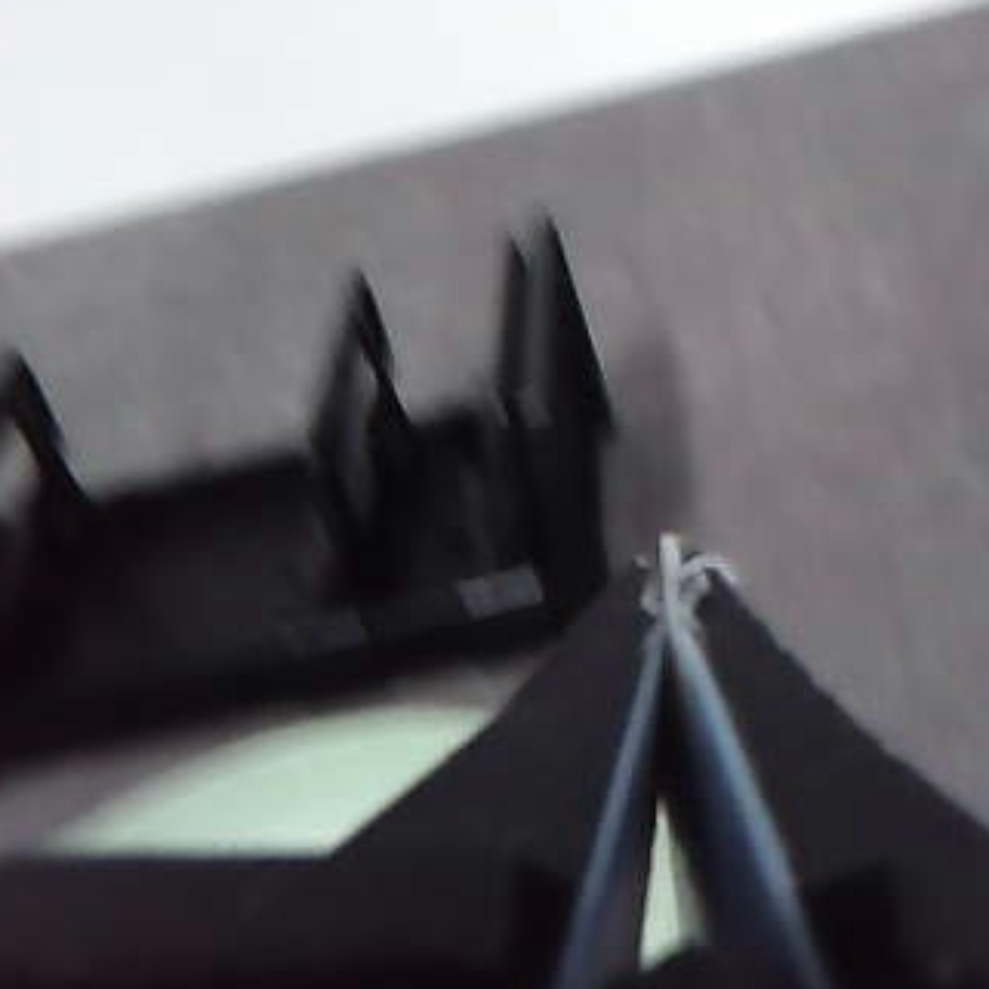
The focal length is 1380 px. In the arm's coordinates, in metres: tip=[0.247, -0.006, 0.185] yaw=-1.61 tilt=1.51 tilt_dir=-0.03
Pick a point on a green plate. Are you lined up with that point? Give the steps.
Green plate: pixel (331, 777)
Where the gripper would land if it went straight down: below the picture
Gap right in the picture ≈ -0.126 m
Gap up in the picture ≈ 0.171 m
Picture right, in the arm's axes = (cos(yaw), sin(yaw)) = (cos(-1.61), sin(-1.61)) = (-0.039, -0.999)
Picture up, in the arm's axes = (-sin(yaw), cos(yaw)) = (0.999, -0.039)
Move = gap right · picture right + gap up · picture up = -0.126 · (-0.039, -0.999) + 0.171 · (0.999, -0.039) = (0.176, 0.119) m
Goal = tip + move = (0.247, -0.006) + (0.176, 0.119) = (0.423, 0.113) m
Distance to move = √(0.176² + 0.119²) = 0.212 m
Lined up (within 0.02 m)? 0.212 ≥ 0.02, so no
